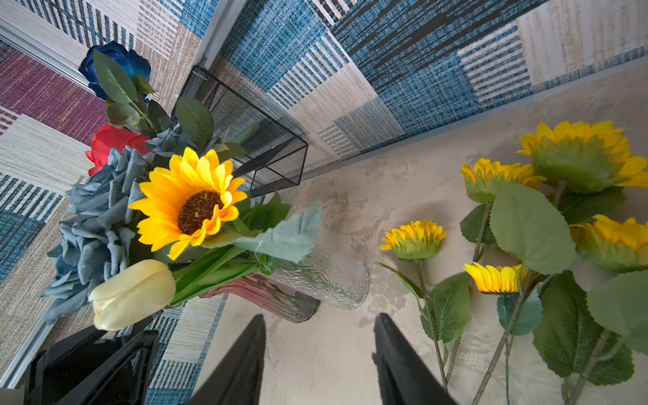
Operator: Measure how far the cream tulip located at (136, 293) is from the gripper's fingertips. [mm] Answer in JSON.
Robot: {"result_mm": 119}
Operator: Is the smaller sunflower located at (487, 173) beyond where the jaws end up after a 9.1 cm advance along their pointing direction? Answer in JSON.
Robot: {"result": true}
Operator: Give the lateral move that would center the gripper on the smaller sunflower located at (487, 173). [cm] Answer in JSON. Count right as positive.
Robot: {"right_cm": 20.3}
